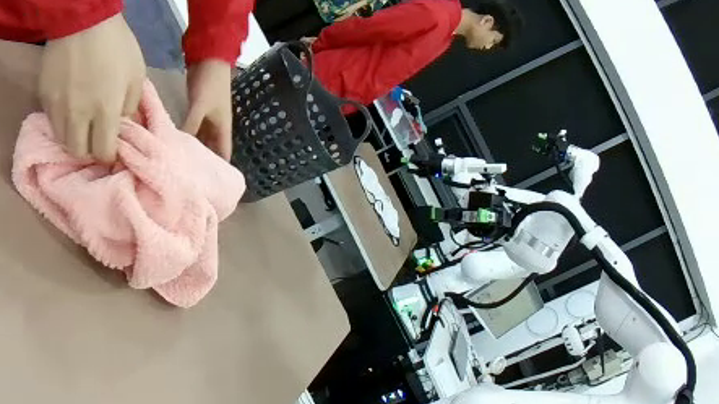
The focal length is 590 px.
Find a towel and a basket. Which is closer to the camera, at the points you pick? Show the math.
Towel: pixel (145, 213), depth ≈ 54.9 cm
Basket: pixel (292, 137), depth ≈ 88.5 cm
Depths: 54.9 < 88.5
Answer: towel
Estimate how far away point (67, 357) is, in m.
0.505
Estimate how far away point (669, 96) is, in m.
3.870
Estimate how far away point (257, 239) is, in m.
1.008
